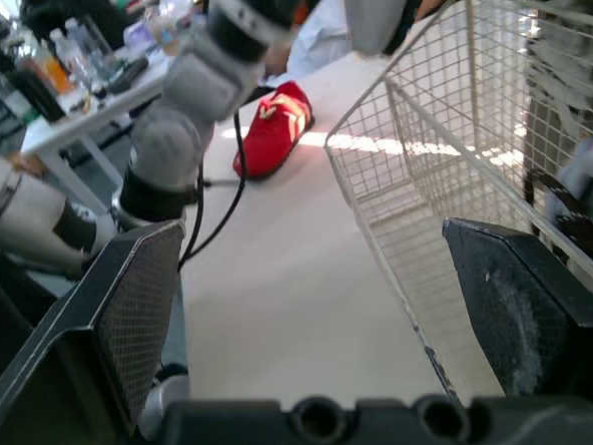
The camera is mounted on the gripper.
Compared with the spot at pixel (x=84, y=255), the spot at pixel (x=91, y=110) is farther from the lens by 65.3 cm.
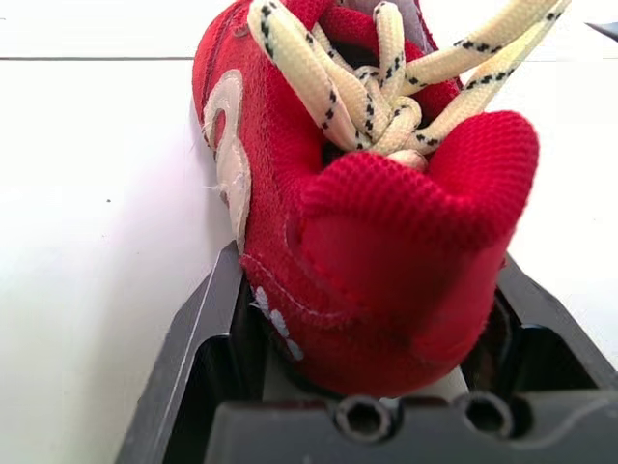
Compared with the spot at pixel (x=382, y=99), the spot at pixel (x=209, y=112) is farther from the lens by 3.6 cm.
